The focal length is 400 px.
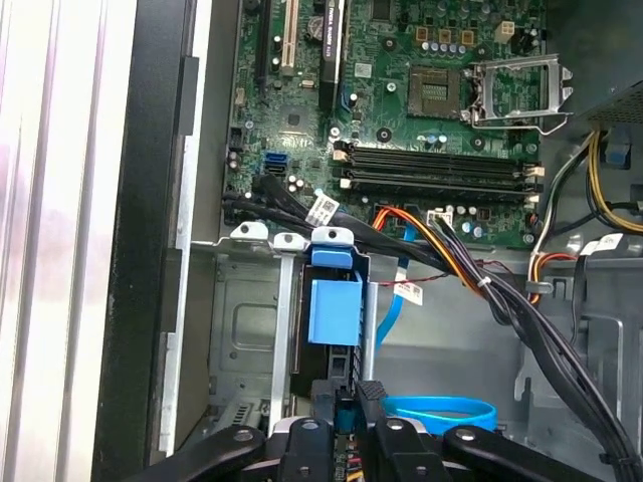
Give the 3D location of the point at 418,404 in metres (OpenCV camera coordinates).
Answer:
(0.049, 0.079, 0.199)

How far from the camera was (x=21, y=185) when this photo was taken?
31.8 cm

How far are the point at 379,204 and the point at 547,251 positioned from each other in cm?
14.7

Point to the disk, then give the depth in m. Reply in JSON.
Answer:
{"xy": [324, 356], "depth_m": 0.167}

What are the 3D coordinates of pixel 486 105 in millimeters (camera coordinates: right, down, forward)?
(130, -110, 308)

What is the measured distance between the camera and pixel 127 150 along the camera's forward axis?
14.7 centimetres

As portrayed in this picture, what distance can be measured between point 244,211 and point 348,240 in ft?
0.476

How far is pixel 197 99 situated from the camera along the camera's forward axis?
156 millimetres

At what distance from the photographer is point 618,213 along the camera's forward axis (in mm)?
324

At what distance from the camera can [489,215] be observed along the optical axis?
0.997 feet

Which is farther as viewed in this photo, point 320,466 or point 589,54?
point 589,54

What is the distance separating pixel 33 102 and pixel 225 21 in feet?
0.591

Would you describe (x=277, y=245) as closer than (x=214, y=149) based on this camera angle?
Yes

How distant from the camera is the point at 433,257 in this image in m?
0.257

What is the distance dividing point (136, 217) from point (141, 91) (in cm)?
4.8

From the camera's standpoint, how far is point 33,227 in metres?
0.316

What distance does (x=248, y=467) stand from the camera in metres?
0.100

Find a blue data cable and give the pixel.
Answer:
(467, 422)

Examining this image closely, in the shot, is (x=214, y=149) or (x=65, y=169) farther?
(x=65, y=169)
